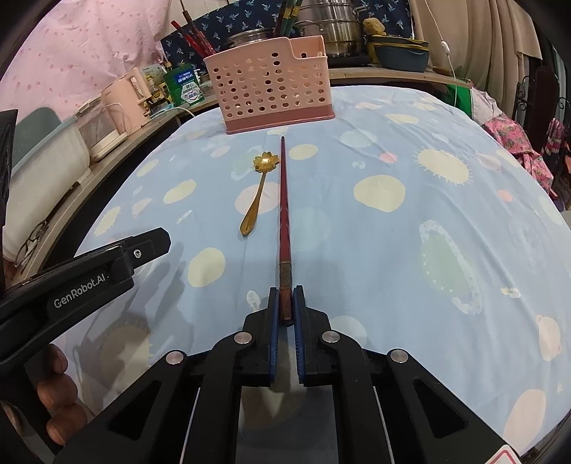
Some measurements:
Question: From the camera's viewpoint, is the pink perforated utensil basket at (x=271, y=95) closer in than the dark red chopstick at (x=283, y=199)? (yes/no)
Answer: no

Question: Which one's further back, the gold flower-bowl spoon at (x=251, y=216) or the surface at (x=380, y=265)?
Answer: the gold flower-bowl spoon at (x=251, y=216)

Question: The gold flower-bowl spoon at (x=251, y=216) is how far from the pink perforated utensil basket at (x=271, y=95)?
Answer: ~226 millimeters

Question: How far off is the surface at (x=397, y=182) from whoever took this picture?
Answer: ~173 millimeters

